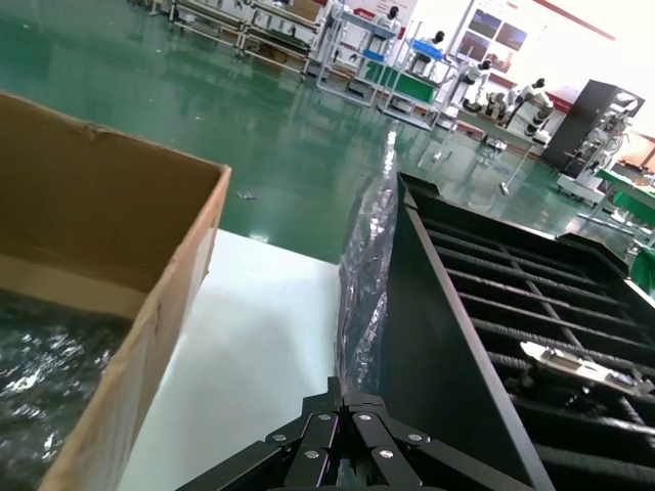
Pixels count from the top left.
Query: Need to know if pixel (243, 127) is further from the camera than pixel (454, 74).
Result: No.
Query: Can you tell how far pixel (321, 29) is from the camera? Measure in m. Reply in plain English.
Result: The depth is 5.7m.
Query: How far does pixel (80, 127) lie from the point of view of this shot? Measure in m. Reply in plain English.
Result: It's roughly 0.3m from the lens.
Query: What's the depth of pixel (431, 54) in this frame? Measure in m. Reply in plain English.
Result: Approximately 5.8m.
